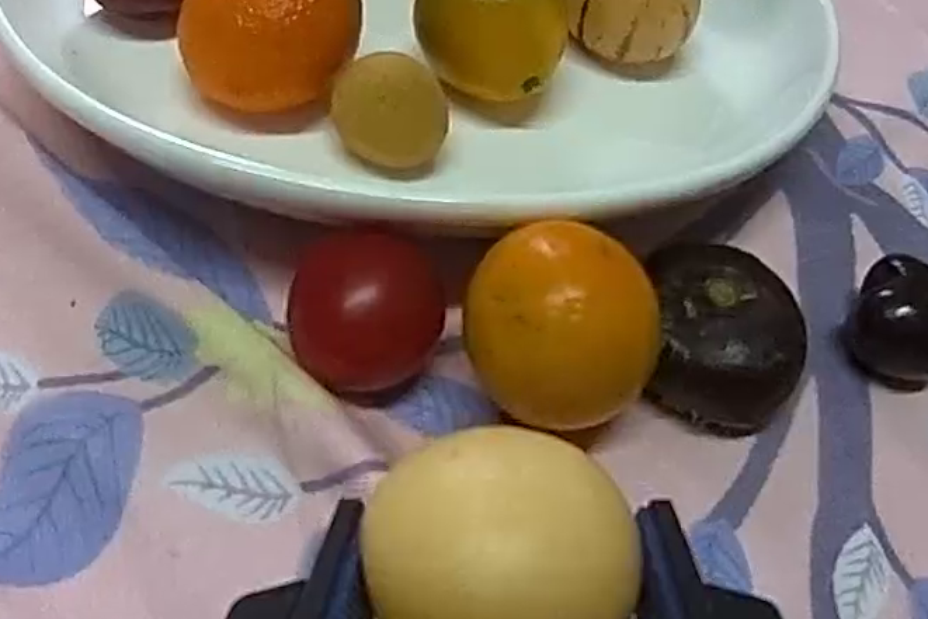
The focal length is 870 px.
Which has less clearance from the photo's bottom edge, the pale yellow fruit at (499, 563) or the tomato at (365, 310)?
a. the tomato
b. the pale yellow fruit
b. the pale yellow fruit
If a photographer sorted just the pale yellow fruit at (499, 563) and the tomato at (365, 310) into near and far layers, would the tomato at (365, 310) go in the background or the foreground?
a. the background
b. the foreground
a. the background
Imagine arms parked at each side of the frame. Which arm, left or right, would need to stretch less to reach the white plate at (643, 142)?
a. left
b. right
b. right
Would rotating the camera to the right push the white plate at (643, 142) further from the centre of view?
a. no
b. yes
a. no
